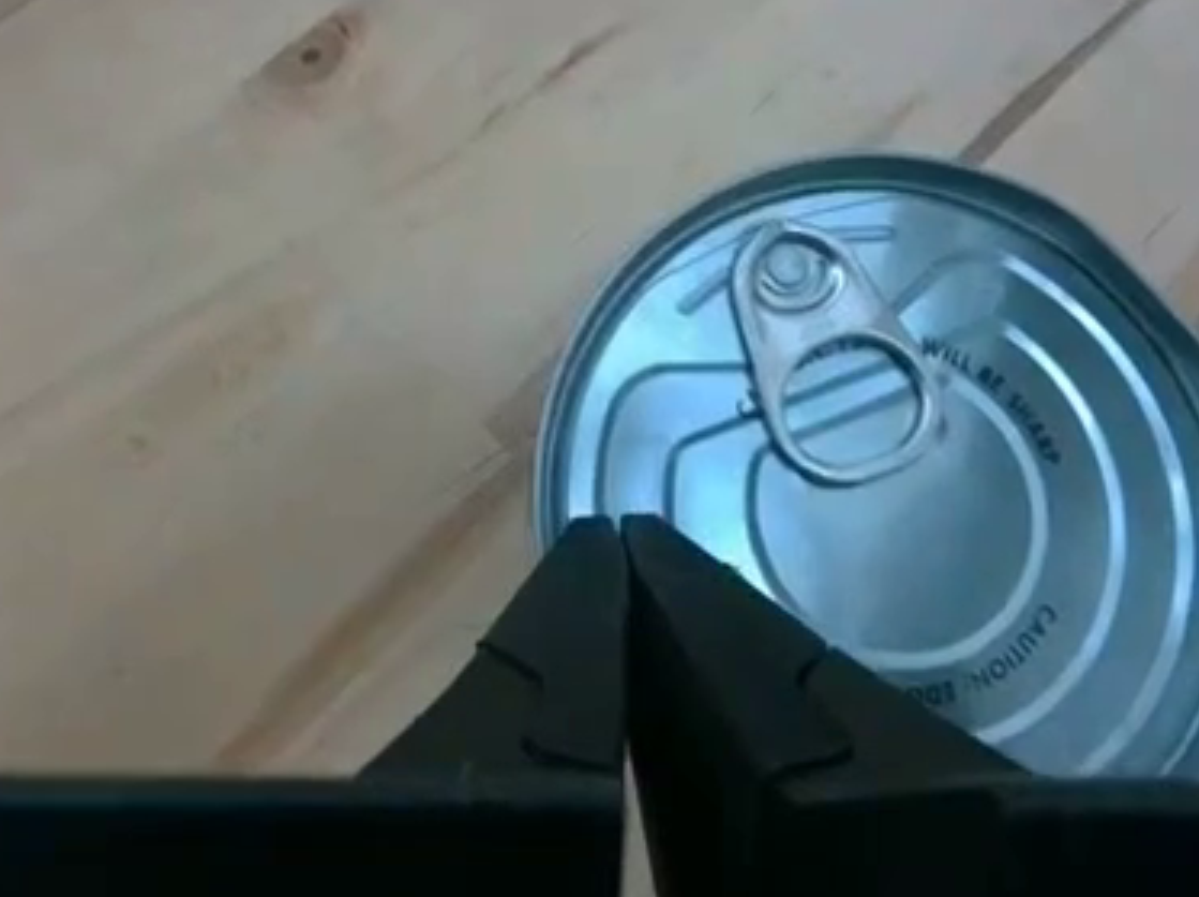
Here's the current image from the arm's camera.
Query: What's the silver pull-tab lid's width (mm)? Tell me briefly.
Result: For the silver pull-tab lid, the width is 23 mm.
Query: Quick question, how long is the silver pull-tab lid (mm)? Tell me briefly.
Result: The estimated length of the silver pull-tab lid is 38 mm.
